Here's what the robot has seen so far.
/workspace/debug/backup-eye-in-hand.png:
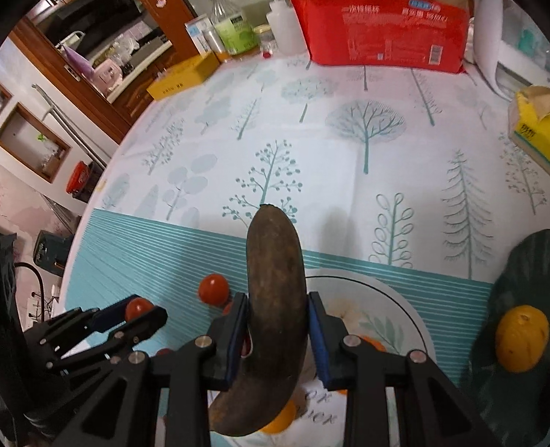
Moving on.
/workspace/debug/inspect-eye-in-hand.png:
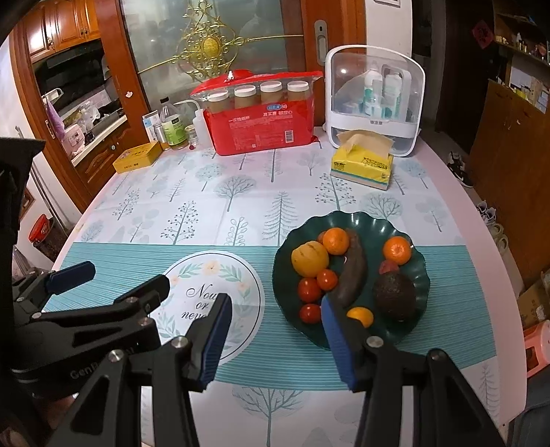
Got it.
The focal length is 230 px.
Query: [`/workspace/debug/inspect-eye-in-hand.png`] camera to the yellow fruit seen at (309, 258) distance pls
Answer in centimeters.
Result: The camera sees the yellow fruit seen at (309, 258) at a depth of 29.7 cm.
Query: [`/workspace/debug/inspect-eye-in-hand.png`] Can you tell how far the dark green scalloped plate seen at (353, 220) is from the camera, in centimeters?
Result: The camera is separated from the dark green scalloped plate seen at (353, 220) by 37.3 cm.
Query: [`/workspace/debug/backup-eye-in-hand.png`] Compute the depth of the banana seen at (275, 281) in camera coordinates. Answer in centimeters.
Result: The banana seen at (275, 281) sits 10.3 cm from the camera.
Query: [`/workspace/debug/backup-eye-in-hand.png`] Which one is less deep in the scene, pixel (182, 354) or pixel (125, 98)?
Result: Depth-wise, of pixel (182, 354) and pixel (125, 98), the nearer is pixel (182, 354).
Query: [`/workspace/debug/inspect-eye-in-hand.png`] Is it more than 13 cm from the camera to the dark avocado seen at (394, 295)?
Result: Yes.
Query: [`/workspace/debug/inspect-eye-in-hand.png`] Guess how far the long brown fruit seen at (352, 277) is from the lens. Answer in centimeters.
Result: The long brown fruit seen at (352, 277) appears at a camera distance of 28.2 cm.
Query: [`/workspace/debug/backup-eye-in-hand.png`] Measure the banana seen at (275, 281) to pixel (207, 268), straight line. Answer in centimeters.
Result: The real-world distance between the banana seen at (275, 281) and pixel (207, 268) is approximately 13.1 cm.
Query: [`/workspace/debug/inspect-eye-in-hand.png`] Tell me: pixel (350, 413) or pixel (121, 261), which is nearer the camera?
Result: Of the two, pixel (350, 413) and pixel (121, 261), the one nearest the camera is pixel (350, 413).
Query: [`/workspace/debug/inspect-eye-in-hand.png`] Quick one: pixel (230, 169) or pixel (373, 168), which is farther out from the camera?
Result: Comparing how far pixel (373, 168) and pixel (230, 169) are from the camera, the farther is pixel (230, 169).
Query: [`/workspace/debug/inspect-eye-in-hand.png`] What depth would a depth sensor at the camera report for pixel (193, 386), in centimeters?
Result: The distance between the camera and pixel (193, 386) comes out to 5.7 cm.
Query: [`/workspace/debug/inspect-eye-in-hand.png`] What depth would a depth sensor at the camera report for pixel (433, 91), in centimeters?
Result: The image puts pixel (433, 91) at a depth of 203.6 cm.
